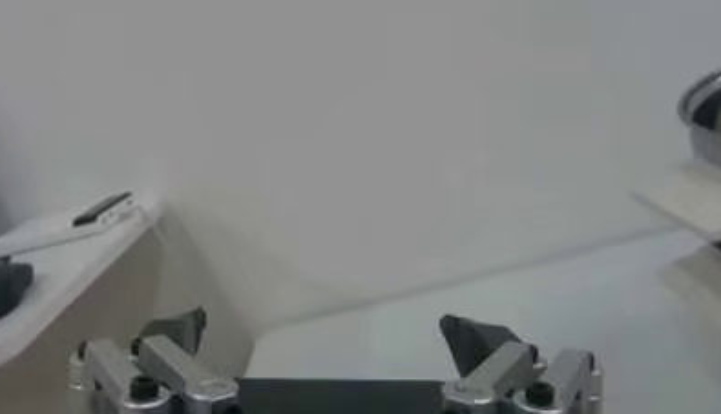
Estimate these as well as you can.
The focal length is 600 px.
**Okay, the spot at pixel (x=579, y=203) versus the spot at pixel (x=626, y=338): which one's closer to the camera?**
spot at pixel (x=626, y=338)

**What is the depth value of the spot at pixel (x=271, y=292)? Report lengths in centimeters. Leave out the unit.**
77.5

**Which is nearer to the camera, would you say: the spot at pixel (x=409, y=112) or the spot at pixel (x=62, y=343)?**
spot at pixel (x=409, y=112)

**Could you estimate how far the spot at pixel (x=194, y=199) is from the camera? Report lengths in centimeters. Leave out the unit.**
74.3

